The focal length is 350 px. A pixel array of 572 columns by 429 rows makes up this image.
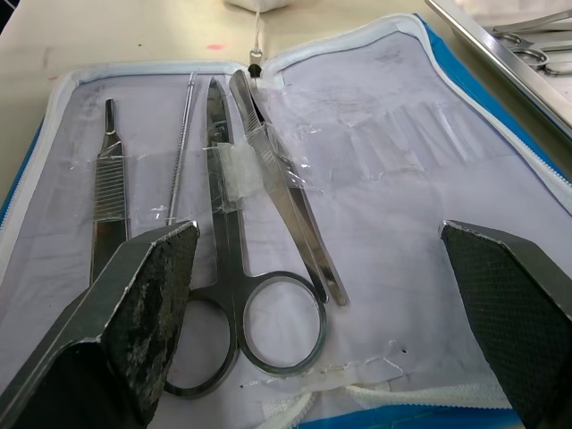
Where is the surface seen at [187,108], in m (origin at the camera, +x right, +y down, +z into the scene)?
(-0.040, -0.042, 0.143)

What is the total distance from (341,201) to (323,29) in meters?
0.130

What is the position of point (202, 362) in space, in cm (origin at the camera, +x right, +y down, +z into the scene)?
(-2.1, 3.8, 8.9)

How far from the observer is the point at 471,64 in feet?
0.538

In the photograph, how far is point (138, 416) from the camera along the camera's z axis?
6.1cm

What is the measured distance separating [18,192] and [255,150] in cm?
7.9

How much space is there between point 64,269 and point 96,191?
0.028 metres

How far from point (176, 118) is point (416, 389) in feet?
0.406

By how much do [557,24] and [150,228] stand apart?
0.229 metres

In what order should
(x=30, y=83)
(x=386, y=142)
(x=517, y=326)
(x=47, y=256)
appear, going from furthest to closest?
(x=30, y=83) > (x=386, y=142) > (x=47, y=256) > (x=517, y=326)

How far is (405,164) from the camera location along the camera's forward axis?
12.2 centimetres

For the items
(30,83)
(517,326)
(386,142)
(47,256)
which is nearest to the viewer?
(517,326)

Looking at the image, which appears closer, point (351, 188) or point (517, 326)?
point (517, 326)

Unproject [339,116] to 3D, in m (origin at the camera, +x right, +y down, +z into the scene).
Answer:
(0.022, -0.038, 0.140)

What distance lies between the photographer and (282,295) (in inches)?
3.76

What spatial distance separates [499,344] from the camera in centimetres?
7.1

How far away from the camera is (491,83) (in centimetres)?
15.5

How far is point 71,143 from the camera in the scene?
0.135 metres

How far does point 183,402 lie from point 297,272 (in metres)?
0.043

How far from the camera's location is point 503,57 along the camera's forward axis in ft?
0.528

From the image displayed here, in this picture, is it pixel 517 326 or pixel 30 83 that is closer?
pixel 517 326

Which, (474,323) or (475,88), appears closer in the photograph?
(474,323)

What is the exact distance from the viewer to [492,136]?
13.0cm
